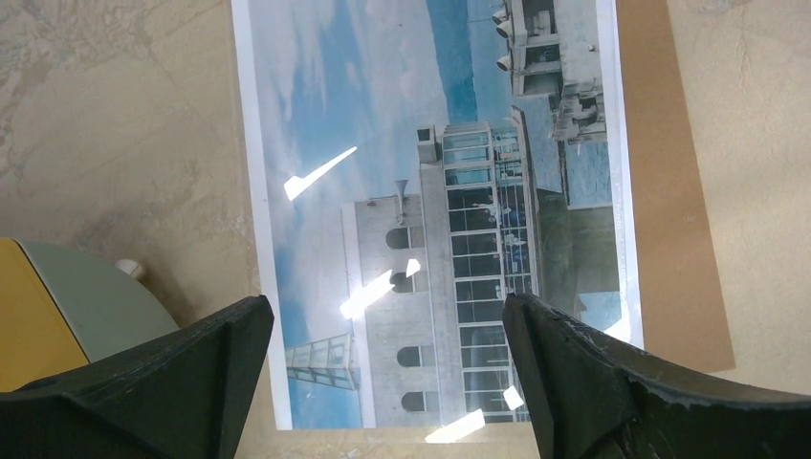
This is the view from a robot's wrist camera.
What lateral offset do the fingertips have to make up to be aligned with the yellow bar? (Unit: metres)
Left 0.205m
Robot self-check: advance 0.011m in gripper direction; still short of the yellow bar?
Yes
